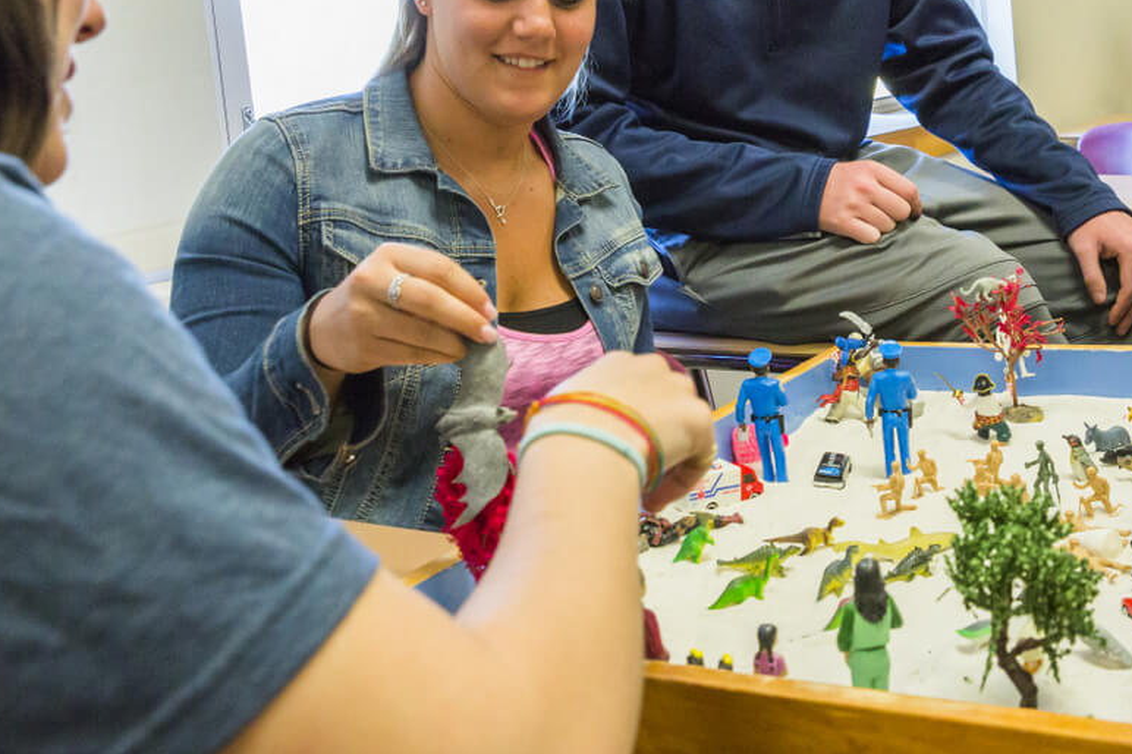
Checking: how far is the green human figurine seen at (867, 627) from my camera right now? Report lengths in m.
Approx. 1.476m

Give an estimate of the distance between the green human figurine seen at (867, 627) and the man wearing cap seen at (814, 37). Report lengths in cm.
Approx. 132.3cm

